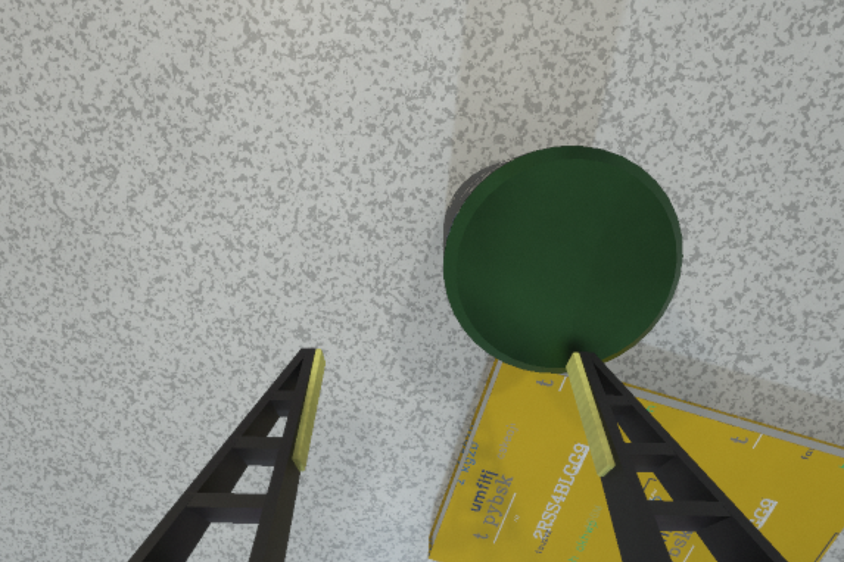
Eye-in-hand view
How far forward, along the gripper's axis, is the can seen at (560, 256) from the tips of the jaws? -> Around 2.0 centimeters forward.
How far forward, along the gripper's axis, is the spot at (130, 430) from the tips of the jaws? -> Around 4.5 centimeters forward.
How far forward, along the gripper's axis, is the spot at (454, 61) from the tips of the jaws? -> Around 15.9 centimeters forward.
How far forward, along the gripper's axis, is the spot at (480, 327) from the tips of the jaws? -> Around 0.9 centimeters forward.
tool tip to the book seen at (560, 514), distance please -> About 19.6 centimeters straight-line.
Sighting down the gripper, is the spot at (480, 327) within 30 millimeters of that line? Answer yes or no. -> yes
